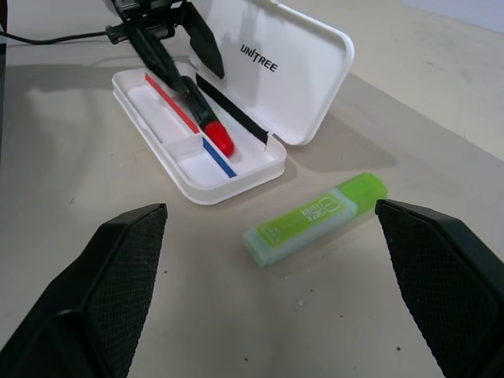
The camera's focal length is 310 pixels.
> how wide would u say the green highlighter is
0.02m
